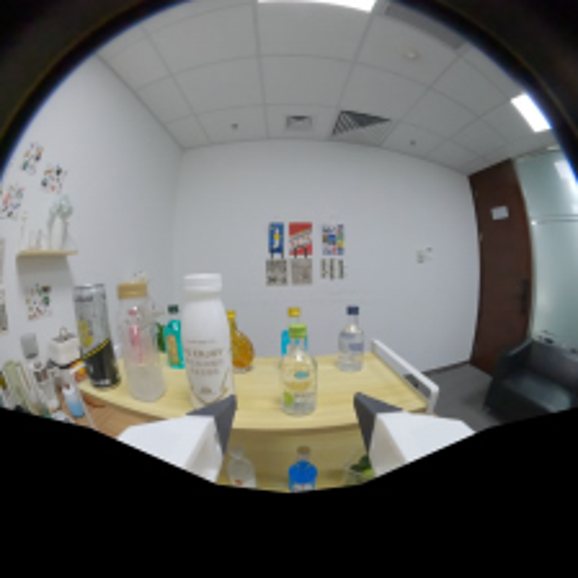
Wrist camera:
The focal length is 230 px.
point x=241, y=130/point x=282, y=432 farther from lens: point x=241, y=130
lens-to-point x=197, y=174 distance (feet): 6.3
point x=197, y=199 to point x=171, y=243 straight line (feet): 1.6
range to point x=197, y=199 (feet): 6.4
